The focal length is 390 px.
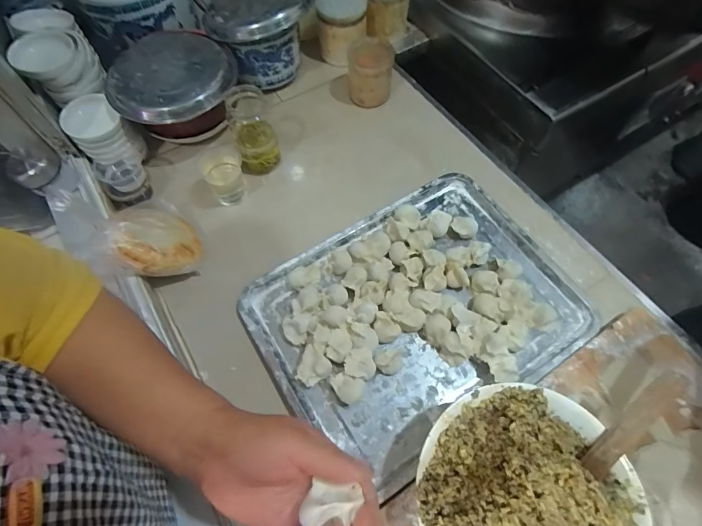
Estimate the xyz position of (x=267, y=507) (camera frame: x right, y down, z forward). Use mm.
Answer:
(-61, 178, 285)

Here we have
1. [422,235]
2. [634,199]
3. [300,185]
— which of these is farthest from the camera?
[634,199]

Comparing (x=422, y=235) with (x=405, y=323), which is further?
(x=422, y=235)

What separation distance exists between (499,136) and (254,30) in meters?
0.527

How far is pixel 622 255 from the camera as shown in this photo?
1536 mm

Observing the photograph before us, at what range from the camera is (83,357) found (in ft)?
0.994

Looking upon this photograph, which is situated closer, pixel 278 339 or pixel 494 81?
pixel 278 339

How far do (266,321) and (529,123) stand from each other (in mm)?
608

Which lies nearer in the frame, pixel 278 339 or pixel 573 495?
pixel 573 495

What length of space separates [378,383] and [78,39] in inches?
26.82

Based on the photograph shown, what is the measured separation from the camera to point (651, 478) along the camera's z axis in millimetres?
451

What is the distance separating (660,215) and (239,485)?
6.068ft

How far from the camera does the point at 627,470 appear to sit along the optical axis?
40.2cm

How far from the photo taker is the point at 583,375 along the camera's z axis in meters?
0.508

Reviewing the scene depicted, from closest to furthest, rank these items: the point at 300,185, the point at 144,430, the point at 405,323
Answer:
1. the point at 144,430
2. the point at 405,323
3. the point at 300,185

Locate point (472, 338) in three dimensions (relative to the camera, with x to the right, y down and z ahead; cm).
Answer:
(16.7, 10.4, 53.9)

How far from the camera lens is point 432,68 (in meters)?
0.827

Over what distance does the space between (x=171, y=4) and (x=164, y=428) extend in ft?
2.294

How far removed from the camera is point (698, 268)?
4.882 feet

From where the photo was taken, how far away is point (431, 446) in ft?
1.348

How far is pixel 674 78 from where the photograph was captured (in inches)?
37.47

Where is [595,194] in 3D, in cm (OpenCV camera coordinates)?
(97.2, -27.3, 156.2)

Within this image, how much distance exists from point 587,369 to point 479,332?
14.0cm
